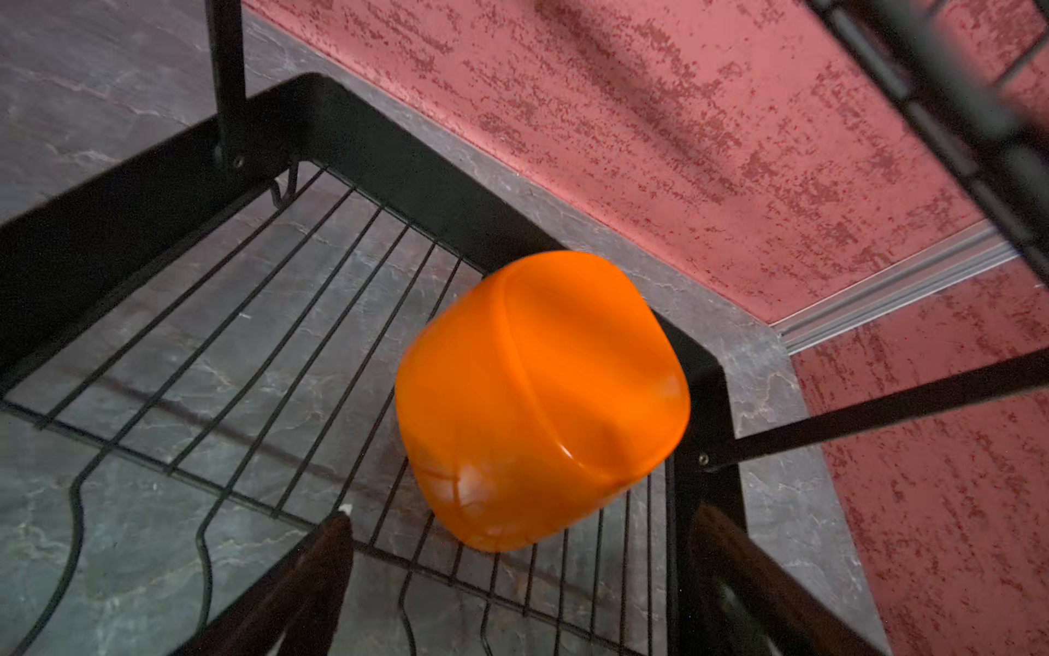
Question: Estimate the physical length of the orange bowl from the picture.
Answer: 11.7 centimetres

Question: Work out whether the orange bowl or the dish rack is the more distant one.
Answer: the dish rack

